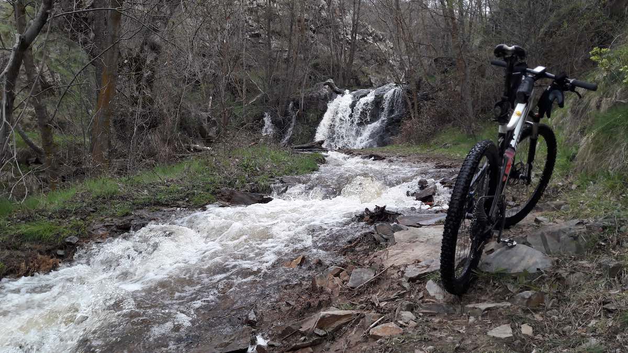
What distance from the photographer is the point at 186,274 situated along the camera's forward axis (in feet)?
15.2

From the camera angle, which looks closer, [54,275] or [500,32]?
[54,275]

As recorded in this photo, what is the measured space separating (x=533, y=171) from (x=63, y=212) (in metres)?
6.89

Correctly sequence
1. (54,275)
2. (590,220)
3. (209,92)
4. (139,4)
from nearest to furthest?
(590,220) < (54,275) < (139,4) < (209,92)

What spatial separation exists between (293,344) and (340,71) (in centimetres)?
2517

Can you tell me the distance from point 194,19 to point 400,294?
38.3ft

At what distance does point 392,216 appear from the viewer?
5.68 m

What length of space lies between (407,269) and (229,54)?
1159 cm

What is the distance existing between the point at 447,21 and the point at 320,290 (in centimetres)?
1263

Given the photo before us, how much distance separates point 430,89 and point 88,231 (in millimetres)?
15576

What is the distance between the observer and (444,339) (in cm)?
235

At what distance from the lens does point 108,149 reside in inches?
396

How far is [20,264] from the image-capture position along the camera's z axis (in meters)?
4.94

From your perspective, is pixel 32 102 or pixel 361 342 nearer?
pixel 361 342

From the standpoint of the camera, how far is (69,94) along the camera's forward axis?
12820 mm

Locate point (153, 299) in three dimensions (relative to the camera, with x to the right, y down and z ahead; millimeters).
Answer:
(-1663, 1271, 4062)

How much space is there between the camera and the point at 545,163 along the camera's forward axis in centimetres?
400

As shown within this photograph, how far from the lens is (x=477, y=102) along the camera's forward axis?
48.1ft

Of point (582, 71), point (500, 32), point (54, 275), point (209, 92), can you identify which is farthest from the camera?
point (209, 92)

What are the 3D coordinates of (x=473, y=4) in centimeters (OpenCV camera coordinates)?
(564, -608, 1388)

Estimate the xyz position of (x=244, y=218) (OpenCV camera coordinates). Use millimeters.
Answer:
(-1152, 699, 6484)

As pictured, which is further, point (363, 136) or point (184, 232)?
point (363, 136)

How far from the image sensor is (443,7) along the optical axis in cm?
1220
